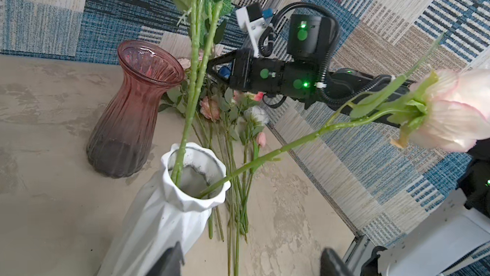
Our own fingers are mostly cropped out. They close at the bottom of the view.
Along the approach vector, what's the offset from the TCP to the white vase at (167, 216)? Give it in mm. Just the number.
108
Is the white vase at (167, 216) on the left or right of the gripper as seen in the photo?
left
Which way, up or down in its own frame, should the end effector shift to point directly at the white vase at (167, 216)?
down
